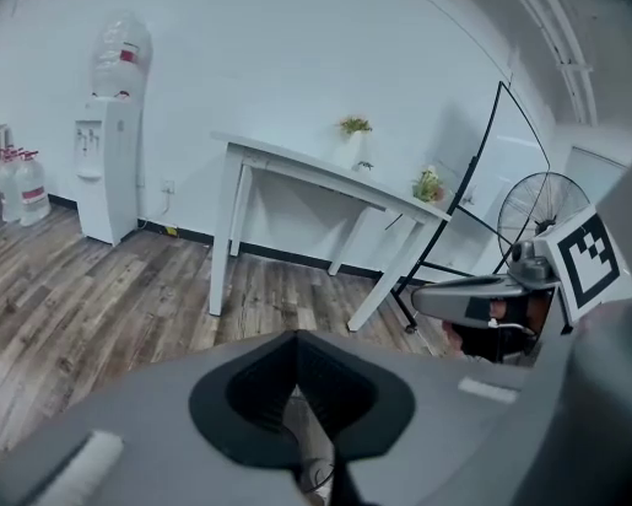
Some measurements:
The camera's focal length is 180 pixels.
> I'm checking: the spot at pixel column 365, row 197 further than 0.31 meters from the camera?
(A) Yes (B) No
(A)
> Do you think the spot at pixel column 316, row 208 or the spot at pixel column 301, row 134 is closer to the camera?
(A) the spot at pixel column 316, row 208 (B) the spot at pixel column 301, row 134
(B)
> Need depth of the spot at pixel column 160, row 338 from the camera.
(A) 2.686 meters (B) 0.959 meters (C) 0.573 meters (D) 1.605 meters
(C)
> Kindly provide the distance between the spot at pixel column 195, row 263 and the spot at pixel column 160, row 338.
(A) 0.319 meters (B) 0.192 meters (C) 0.530 meters
(C)
